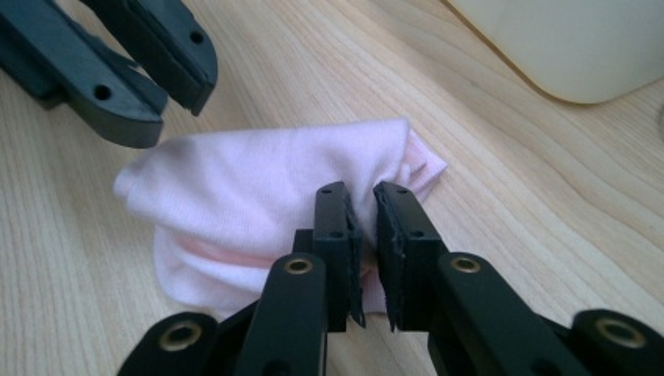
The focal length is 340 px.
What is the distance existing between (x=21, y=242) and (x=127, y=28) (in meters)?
0.092

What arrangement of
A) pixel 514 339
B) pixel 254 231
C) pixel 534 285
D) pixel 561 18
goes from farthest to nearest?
pixel 561 18 > pixel 534 285 > pixel 254 231 > pixel 514 339

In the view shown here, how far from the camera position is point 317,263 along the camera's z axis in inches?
2.39

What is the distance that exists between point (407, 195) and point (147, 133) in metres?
0.061

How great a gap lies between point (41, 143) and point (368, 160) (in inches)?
5.48

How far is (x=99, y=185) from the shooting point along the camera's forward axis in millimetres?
132

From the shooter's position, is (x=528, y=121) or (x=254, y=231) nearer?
(x=254, y=231)

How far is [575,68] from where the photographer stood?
0.144 m

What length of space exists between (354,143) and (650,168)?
13.6cm

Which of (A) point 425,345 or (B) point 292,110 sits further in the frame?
(B) point 292,110

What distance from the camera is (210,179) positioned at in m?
0.095

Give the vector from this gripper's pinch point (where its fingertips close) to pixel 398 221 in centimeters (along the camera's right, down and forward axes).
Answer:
(0.5, 0.0, -4.2)

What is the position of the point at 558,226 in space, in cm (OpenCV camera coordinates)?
(8.6, 1.5, 12.9)

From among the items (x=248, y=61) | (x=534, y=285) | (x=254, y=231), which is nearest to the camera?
(x=254, y=231)

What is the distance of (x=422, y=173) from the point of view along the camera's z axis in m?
0.124

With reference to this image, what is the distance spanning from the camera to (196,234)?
0.302ft

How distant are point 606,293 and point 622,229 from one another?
29 mm

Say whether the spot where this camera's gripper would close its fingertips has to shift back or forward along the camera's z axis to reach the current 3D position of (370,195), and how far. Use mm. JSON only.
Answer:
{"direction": "back", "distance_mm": 18}

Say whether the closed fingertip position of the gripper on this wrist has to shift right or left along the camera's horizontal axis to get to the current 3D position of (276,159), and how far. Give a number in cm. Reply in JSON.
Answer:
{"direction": "left", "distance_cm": 2.4}

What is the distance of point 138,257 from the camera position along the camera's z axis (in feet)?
0.388

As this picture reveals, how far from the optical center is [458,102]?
159 mm

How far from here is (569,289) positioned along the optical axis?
0.117m

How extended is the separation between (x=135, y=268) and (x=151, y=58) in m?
0.071

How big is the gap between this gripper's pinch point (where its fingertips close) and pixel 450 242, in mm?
39

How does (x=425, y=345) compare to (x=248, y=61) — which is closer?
(x=425, y=345)

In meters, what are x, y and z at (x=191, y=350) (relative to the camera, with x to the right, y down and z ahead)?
(-0.019, 0.022, 0.046)

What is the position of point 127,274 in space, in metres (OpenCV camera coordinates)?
(-0.069, 0.030, 0.115)
